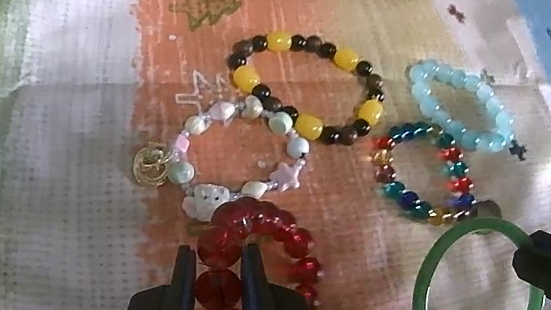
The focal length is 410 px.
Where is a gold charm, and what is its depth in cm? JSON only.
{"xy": [152, 160], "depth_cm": 18.7}
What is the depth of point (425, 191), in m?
0.20
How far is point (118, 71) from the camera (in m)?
0.21
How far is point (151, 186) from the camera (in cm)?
18.2
